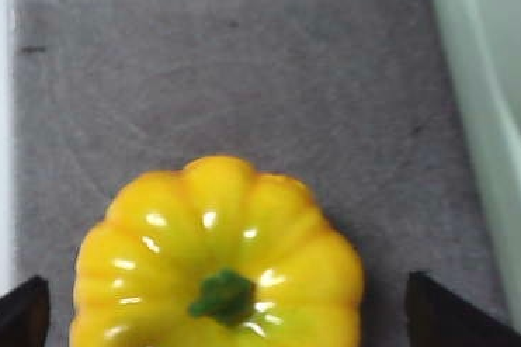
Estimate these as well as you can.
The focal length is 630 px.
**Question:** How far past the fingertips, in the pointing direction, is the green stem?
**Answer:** The green stem is 2.5 cm ahead.

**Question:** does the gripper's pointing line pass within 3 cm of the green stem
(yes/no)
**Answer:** Yes

